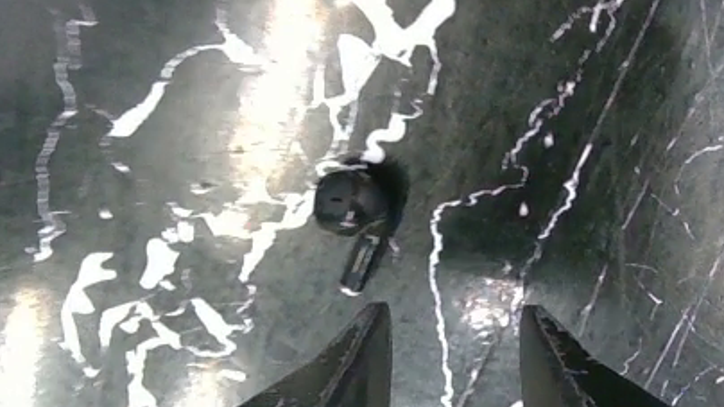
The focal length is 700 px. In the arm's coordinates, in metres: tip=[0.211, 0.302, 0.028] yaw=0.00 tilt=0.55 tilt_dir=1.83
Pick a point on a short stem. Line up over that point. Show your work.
Short stem: pixel (361, 264)
Where the gripper would land: (465, 281)
Error right in the picture ~ -0.025 m
Error up in the picture ~ 0.004 m
Picture right, in the arm's axes = (cos(yaw), sin(yaw)) = (cos(0.00), sin(0.00)) = (1.000, 0.000)
Picture up, in the arm's axes = (-sin(yaw), cos(yaw)) = (0.000, 1.000)
Move = error right * picture right + error up * picture up = -0.025 * (1.000, 0.000) + 0.004 * (0.000, 1.000) = (-0.025, 0.004) m
Goal = tip + move = (0.211, 0.302) + (-0.025, 0.004) = (0.186, 0.306) m
Distance to move = sqrt((-0.025)**2 + 0.004**2) = 0.025 m
Lined up before the move (within 0.02 m)? 0.025 >= 0.02, so no
